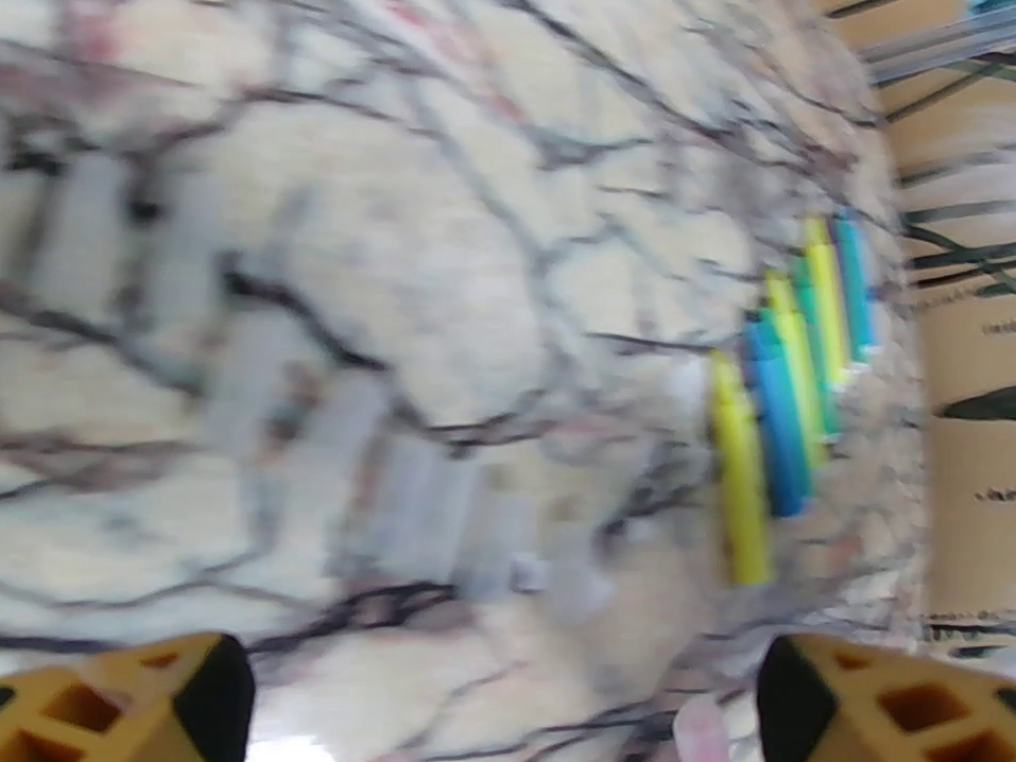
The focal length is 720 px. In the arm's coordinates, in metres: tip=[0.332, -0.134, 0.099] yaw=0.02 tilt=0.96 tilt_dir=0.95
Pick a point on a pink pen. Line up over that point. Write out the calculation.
Pink pen: pixel (700, 727)
Spot straight below the gripper: (226, 578)
Offset right in the picture ≈ 0.112 m
Offset up in the picture ≈ -0.049 m
Picture right, in the arm's axes = (cos(yaw), sin(yaw)) = (cos(0.02), sin(0.02)) = (1.000, 0.020)
Picture up, in the arm's axes = (-sin(yaw), cos(yaw)) = (-0.020, 1.000)
Move = offset right × picture right + offset up × picture up = 0.112 × (1.000, 0.020) + (-0.049) × (-0.020, 1.000) = (0.113, -0.047) m
New position = tip + move = (0.332, -0.134) + (0.113, -0.047) = (0.445, -0.181) m
Distance to move = √(0.113² + (-0.047)²) = 0.122 m
Lined up before moving (within 0.02 m)? 0.122 ≥ 0.02, so no
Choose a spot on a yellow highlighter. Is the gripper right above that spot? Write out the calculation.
Yellow highlighter: pixel (822, 259)
Spot straight below the gripper: (226, 578)
Offset right in the picture ≈ 0.375 m
Offset up in the picture ≈ 0.170 m
Picture right, in the arm's axes = (cos(yaw), sin(yaw)) = (cos(0.02), sin(0.02)) = (1.000, 0.020)
Picture up, in the arm's axes = (-sin(yaw), cos(yaw)) = (-0.020, 1.000)
Move = offset right × picture right + offset up × picture up = 0.375 × (1.000, 0.020) + 0.170 × (-0.020, 1.000) = (0.372, 0.178) m
New position = tip + move = (0.332, -0.134) + (0.372, 0.178) = (0.704, 0.044) m
Distance to move = √(0.372² + 0.178²) = 0.412 m
Lined up (within 0.02 m)? 0.412 ≥ 0.02, so no
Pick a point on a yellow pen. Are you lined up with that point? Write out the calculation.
Yellow pen: pixel (789, 323)
Spot straight below the gripper: (226, 578)
Offset right in the picture ≈ 0.304 m
Offset up in the picture ≈ 0.114 m
Picture right, in the arm's axes = (cos(yaw), sin(yaw)) = (cos(0.02), sin(0.02)) = (1.000, 0.020)
Picture up, in the arm's axes = (-sin(yaw), cos(yaw)) = (-0.020, 1.000)
Move = offset right × picture right + offset up × picture up = 0.304 × (1.000, 0.020) + 0.114 × (-0.020, 1.000) = (0.302, 0.120) m
New position = tip + move = (0.332, -0.134) + (0.302, 0.120) = (0.634, -0.014) m
Distance to move = √(0.302² + 0.120²) = 0.325 m
Lined up (within 0.02 m)? 0.325 ≥ 0.02, so no
